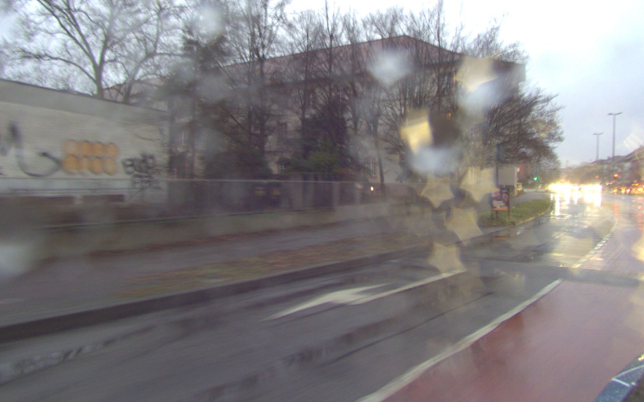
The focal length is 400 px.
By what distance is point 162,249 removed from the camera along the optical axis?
25.6 ft

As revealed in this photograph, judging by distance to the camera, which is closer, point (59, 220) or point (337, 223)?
point (59, 220)

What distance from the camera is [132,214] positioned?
7.94 meters

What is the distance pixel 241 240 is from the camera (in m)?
9.12

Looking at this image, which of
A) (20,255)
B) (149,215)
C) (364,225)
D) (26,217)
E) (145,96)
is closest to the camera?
(20,255)

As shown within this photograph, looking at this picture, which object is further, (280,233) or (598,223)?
(598,223)

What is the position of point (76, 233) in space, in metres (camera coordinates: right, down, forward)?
(-4.25, 0.55, 6.82)

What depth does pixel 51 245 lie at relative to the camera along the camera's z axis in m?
6.49

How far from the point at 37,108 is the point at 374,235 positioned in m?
15.3

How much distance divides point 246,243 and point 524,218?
41.5 feet

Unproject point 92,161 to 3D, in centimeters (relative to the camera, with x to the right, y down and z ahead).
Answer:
(-1089, -181, 1850)

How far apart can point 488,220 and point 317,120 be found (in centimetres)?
1431

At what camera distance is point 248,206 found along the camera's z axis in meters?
12.0

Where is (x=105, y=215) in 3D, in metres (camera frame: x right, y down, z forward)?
(-4.03, 0.26, 7.32)

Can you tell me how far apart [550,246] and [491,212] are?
343 inches

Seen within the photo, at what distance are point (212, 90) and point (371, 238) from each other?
16.7ft

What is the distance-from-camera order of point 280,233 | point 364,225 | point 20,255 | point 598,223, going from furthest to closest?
point 598,223, point 364,225, point 280,233, point 20,255

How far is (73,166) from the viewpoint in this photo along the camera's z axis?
17.7m

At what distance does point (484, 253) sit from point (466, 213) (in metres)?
10.1

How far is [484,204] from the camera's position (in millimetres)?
25412

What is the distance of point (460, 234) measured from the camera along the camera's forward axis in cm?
1184

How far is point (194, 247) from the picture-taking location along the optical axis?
803 cm

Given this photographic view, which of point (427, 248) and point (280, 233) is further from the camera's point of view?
point (280, 233)
